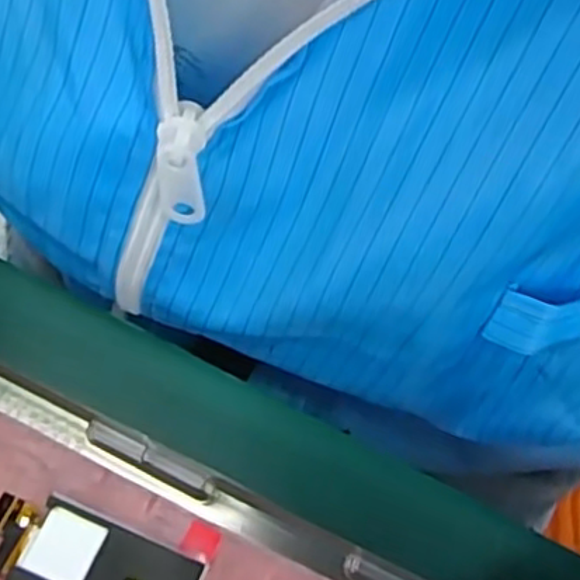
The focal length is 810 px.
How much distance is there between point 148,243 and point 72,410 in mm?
61

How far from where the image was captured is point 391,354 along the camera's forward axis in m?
0.227

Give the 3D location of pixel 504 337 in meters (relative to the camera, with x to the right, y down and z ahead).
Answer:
(0.058, 0.013, 0.217)

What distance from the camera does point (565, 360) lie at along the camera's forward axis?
0.229 metres

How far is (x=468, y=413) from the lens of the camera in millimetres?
257

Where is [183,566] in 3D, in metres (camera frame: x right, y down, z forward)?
(-0.028, 0.073, 0.210)

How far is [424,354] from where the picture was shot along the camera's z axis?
22.5 cm

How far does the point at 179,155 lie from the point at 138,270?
5.4 centimetres

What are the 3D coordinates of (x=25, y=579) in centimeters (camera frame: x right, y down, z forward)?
(-6.8, 7.5, 21.0)

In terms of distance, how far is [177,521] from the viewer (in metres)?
0.218

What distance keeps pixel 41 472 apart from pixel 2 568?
0.085 feet

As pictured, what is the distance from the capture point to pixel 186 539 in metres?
0.215

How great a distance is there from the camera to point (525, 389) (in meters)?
0.241

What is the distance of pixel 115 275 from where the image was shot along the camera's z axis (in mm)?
228

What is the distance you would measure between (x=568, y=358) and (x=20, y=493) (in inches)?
6.17

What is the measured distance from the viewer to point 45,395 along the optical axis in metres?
0.243
